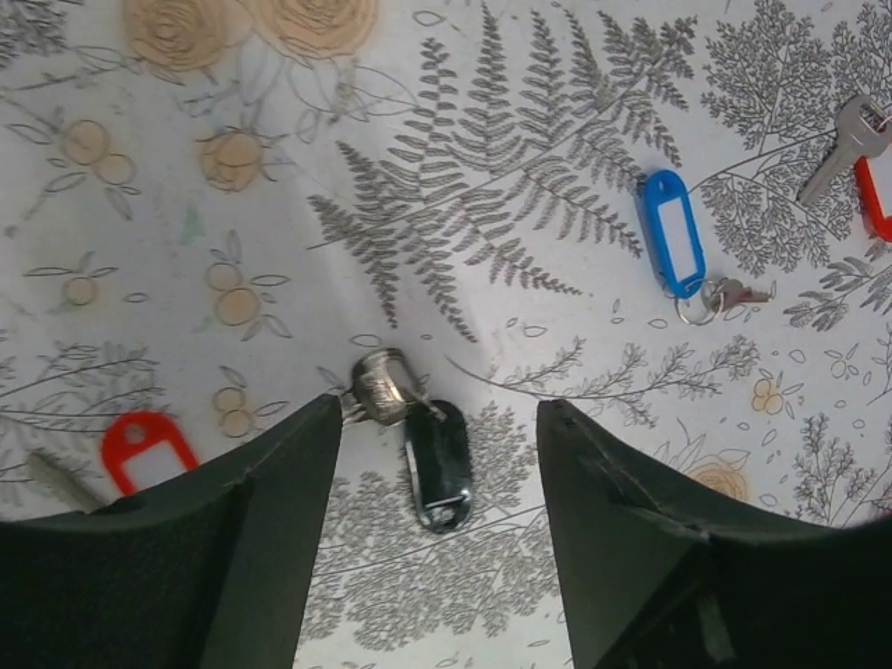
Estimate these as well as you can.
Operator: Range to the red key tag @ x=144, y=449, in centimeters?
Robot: About 16.1 centimeters.
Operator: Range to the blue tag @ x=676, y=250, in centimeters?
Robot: About 20.3 centimeters.
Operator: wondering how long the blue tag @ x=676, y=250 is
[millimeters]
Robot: About 48 millimeters.
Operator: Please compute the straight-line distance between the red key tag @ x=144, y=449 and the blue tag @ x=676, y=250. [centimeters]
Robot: About 19.4 centimeters.
